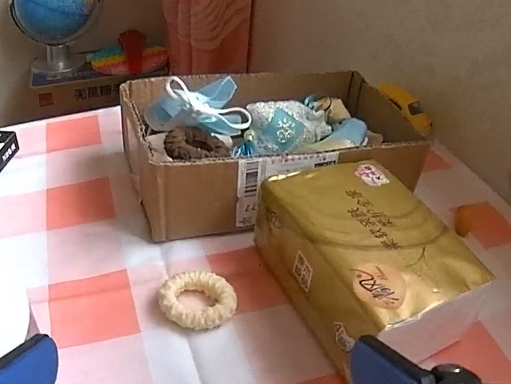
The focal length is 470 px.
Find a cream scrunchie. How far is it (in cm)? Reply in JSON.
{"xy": [204, 282], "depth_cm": 29.4}
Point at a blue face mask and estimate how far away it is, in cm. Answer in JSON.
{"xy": [179, 106], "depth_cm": 33.0}
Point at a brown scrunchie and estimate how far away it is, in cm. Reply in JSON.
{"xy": [183, 143], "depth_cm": 31.4}
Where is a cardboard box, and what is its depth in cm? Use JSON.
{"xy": [207, 197], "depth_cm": 31.1}
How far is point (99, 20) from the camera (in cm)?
114.8
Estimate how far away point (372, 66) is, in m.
0.566
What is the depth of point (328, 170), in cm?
30.1
